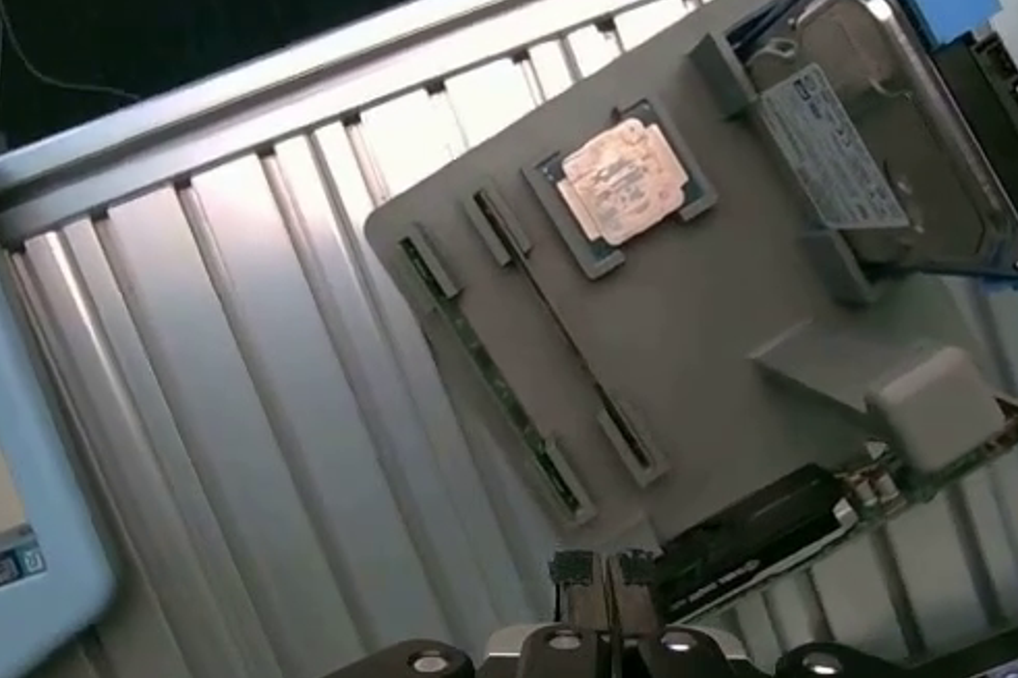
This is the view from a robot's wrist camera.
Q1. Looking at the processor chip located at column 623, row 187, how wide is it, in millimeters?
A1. Probably around 50 millimeters.

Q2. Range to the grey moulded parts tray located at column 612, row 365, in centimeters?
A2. Looks like 36.1 centimeters.

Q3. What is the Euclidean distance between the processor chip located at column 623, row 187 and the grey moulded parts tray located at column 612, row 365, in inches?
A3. ~3.1 inches

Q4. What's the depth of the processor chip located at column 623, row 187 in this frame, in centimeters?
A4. Close to 34.3 centimeters.

